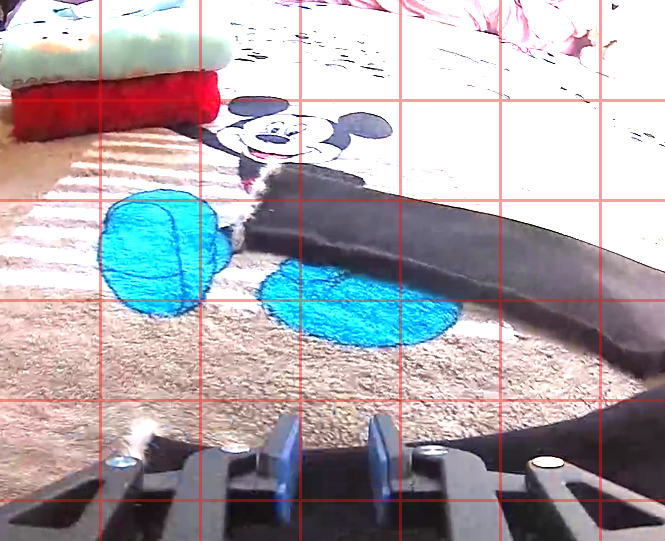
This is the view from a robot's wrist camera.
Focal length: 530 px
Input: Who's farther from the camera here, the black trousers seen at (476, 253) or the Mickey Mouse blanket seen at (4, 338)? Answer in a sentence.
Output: I think the black trousers.
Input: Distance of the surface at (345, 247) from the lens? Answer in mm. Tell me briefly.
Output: Approximately 307 mm.
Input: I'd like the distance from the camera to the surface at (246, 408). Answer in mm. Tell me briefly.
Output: Approximately 213 mm.
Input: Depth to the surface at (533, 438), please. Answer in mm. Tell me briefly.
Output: Approximately 208 mm.
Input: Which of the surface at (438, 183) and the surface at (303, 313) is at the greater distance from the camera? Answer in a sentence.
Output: The more distant is the surface at (438, 183).
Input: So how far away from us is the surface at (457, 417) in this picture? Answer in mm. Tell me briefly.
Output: 228 mm.
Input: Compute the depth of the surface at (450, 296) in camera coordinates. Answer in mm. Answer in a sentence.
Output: The surface at (450, 296) sits about 296 mm away.
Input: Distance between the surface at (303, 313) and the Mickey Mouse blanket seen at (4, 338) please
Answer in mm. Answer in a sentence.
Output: I get 153 mm.
